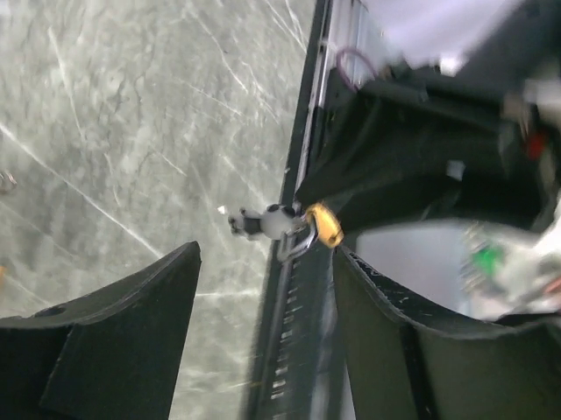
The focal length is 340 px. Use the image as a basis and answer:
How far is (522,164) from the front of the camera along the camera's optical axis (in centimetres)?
15.0

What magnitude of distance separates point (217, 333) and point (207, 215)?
11.6 centimetres

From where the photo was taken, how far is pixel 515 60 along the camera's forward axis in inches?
6.41

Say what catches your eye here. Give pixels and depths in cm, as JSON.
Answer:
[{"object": "held padlock", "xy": [326, 226], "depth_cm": 21.4}]

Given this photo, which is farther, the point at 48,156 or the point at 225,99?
the point at 225,99

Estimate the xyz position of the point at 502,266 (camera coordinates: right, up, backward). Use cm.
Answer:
(53.2, -12.9, -81.0)

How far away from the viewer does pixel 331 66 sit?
1.734 ft

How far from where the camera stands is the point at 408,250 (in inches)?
23.61

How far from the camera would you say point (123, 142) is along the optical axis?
29.8cm

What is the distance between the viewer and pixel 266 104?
423 millimetres

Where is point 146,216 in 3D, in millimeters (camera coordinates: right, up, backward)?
(-117, -4, -303)

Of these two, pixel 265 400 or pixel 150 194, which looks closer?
pixel 150 194

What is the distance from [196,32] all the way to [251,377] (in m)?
0.371

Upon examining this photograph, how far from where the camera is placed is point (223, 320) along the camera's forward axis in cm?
33.8

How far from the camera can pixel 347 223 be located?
0.234 metres

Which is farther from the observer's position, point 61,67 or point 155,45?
point 155,45

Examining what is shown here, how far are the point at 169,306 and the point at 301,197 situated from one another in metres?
0.123

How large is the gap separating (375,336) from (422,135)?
120mm
